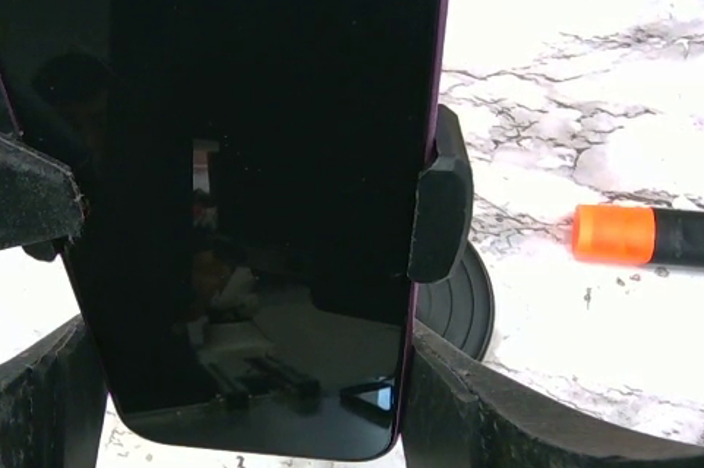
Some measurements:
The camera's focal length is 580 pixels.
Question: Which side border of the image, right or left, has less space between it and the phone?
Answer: left

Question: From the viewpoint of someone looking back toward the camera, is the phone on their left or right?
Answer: right

